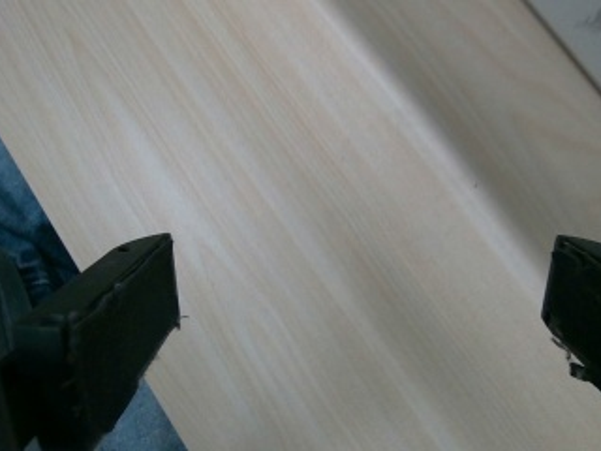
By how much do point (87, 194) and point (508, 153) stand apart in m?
0.234

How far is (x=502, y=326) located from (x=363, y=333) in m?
0.070

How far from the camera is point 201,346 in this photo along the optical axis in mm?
220

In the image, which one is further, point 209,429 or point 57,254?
point 57,254

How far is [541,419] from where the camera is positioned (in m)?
0.192

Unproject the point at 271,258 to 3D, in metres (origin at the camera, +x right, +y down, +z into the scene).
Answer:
(-0.015, 0.018, 0.220)

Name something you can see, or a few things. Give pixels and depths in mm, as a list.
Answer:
- table [322, 217]: 218 mm

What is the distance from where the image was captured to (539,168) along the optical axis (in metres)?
0.205

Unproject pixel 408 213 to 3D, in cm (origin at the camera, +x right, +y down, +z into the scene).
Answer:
(5.7, -0.6, 21.2)

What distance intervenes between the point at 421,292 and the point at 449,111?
0.098 meters

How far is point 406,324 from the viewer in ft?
0.676

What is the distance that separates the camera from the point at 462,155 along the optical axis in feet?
0.694

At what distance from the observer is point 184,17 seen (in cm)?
24.2

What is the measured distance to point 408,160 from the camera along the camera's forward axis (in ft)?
0.706

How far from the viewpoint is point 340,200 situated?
218mm

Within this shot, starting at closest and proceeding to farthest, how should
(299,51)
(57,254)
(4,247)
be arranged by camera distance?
(299,51) < (4,247) < (57,254)

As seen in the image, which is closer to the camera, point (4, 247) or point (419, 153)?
point (419, 153)

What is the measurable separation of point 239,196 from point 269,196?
1.7cm
